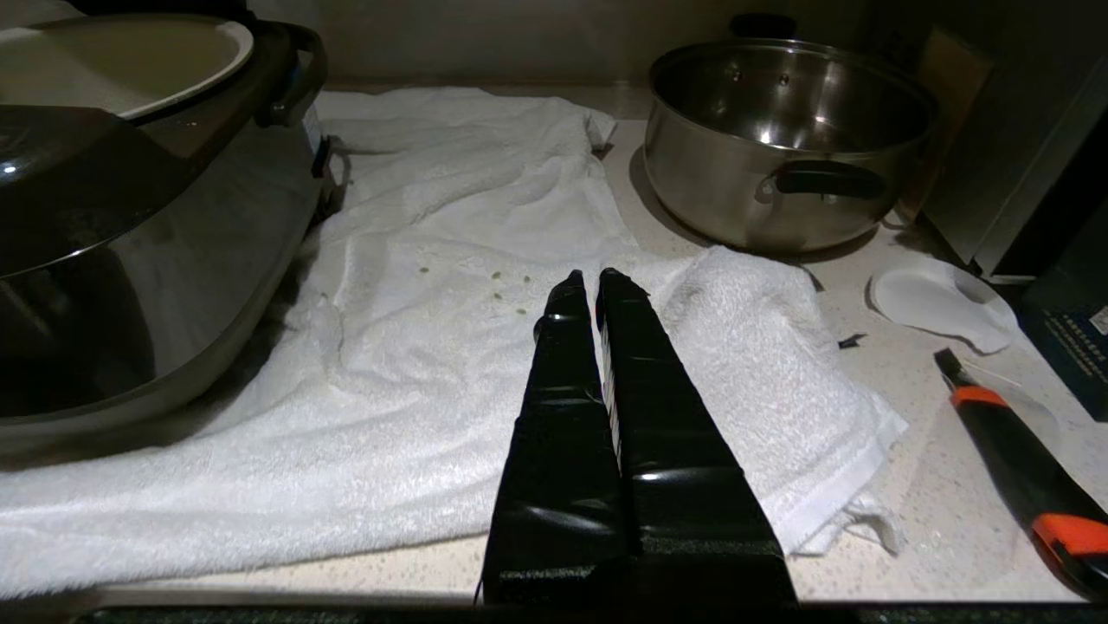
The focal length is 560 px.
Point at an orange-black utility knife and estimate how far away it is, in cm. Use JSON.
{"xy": [1059, 514], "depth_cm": 31.8}
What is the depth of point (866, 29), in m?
0.63
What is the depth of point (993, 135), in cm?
44.6
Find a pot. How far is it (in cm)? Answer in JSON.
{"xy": [790, 128], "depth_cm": 58.8}
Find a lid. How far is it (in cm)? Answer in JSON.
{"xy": [117, 63], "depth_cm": 46.2}
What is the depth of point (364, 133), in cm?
61.1
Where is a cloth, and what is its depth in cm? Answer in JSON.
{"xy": [340, 460], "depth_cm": 33.1}
